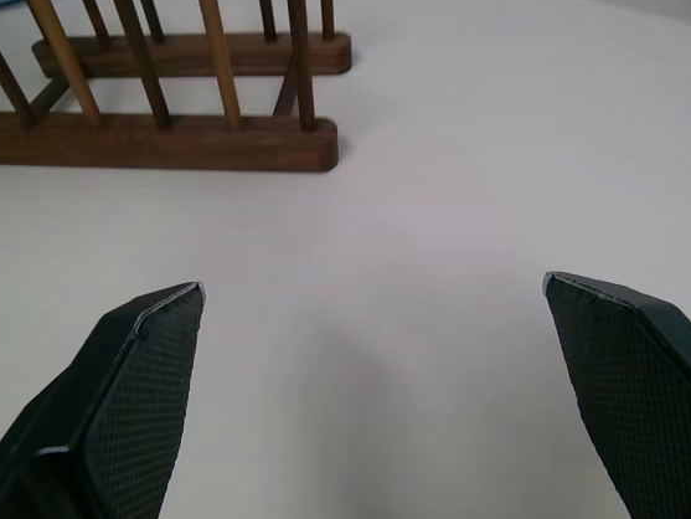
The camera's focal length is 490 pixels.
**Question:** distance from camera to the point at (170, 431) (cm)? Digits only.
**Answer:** 7.9

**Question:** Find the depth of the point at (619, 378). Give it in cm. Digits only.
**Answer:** 7.7

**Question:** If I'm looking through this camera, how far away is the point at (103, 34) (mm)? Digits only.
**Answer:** 323

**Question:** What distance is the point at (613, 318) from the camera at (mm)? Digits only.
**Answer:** 79

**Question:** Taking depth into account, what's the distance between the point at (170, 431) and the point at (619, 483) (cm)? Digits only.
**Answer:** 7.2

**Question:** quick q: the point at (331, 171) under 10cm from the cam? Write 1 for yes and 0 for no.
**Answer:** 0

